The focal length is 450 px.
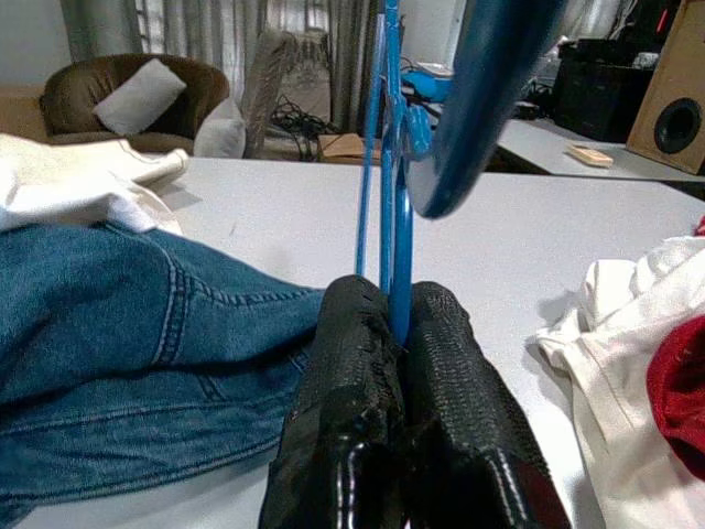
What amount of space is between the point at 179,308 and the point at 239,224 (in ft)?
0.800

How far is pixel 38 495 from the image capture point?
0.646 feet

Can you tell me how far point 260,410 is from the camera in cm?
23.6

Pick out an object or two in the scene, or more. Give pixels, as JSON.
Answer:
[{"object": "blue wire", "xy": [402, 243]}]

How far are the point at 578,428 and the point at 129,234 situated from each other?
11.09 inches

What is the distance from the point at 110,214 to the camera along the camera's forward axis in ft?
0.790

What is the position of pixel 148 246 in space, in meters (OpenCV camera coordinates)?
(-0.099, -0.007, 0.214)

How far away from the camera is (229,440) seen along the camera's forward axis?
0.224 metres

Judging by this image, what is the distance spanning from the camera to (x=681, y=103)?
91.9 cm

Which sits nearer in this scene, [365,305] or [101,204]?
[365,305]

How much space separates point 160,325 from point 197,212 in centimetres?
27.8

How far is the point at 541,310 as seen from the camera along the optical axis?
36.4 cm

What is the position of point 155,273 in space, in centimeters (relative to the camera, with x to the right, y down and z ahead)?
(-9.4, 0.6, 21.2)

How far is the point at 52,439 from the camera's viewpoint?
198 mm

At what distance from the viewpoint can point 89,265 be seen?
0.199 metres

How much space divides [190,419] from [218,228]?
0.828 feet

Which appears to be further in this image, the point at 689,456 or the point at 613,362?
the point at 613,362

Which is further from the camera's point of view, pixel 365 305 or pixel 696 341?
pixel 696 341
